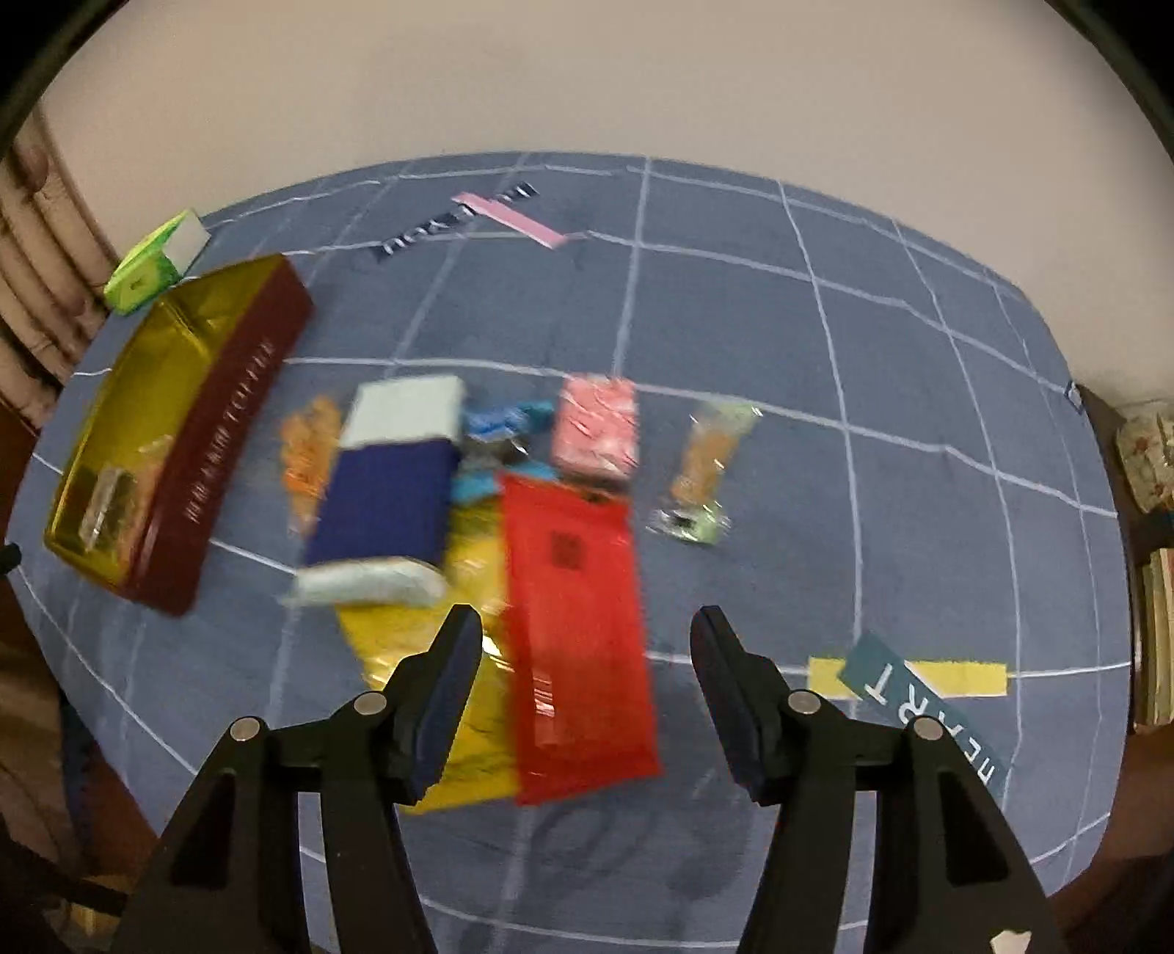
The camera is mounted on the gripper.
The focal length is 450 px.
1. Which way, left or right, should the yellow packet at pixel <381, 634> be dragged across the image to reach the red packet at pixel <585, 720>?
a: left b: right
b
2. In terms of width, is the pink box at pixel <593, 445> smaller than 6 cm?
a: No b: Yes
b
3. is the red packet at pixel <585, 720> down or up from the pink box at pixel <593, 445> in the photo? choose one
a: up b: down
b
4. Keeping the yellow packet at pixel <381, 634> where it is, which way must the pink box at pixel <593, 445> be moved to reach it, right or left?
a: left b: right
a
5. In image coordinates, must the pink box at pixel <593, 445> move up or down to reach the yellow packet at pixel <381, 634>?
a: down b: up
a
